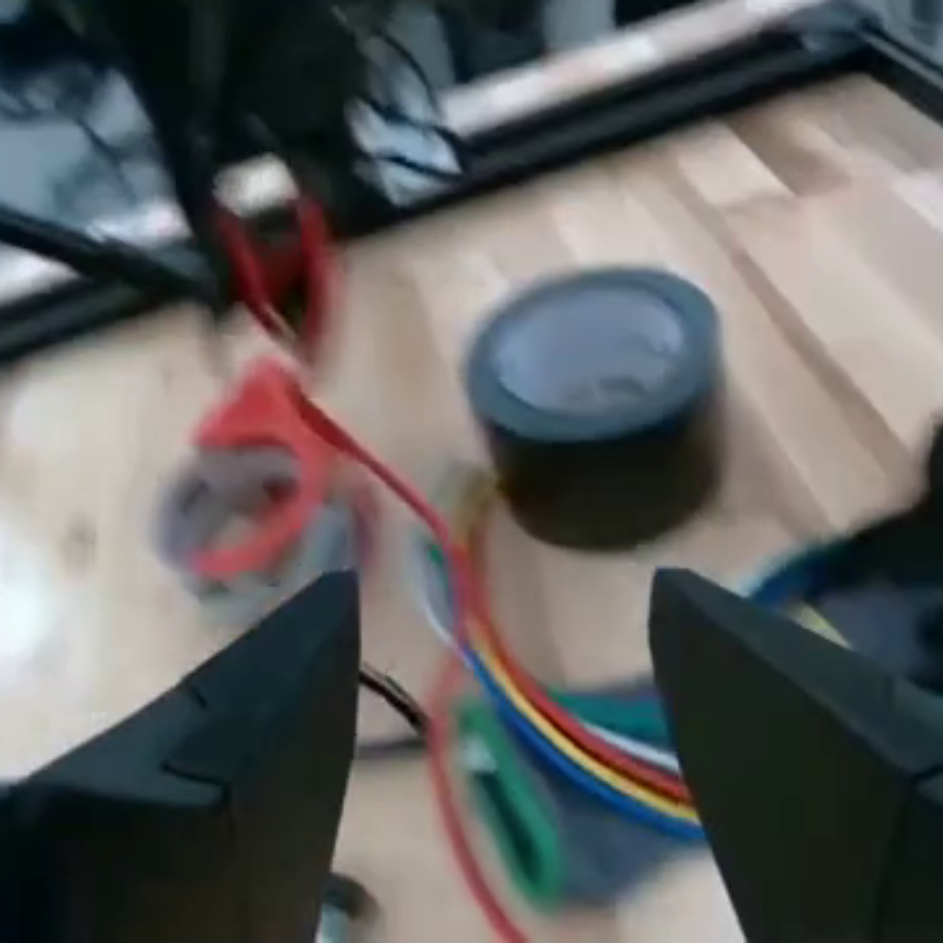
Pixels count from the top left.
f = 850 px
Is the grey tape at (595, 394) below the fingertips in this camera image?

no

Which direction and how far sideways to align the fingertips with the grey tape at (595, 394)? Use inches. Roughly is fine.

2 to the right

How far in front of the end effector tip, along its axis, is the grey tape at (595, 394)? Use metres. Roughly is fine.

0.22

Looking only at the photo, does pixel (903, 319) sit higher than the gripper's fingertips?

yes

